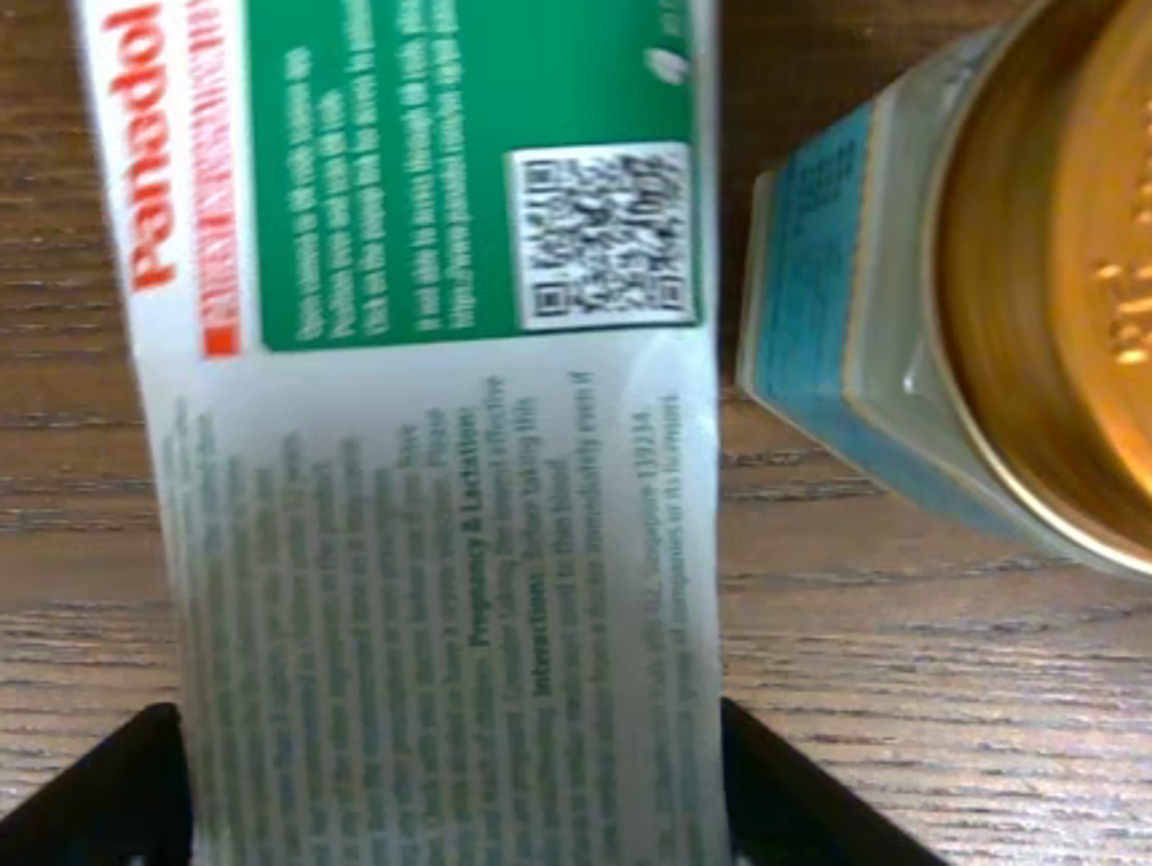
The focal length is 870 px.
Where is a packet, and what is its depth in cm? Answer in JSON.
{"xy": [405, 130], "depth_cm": 6.3}
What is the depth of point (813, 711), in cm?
9.8
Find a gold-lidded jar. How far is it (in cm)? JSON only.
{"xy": [1115, 237], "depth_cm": 4.3}
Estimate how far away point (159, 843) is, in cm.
8.2
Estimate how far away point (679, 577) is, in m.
0.065
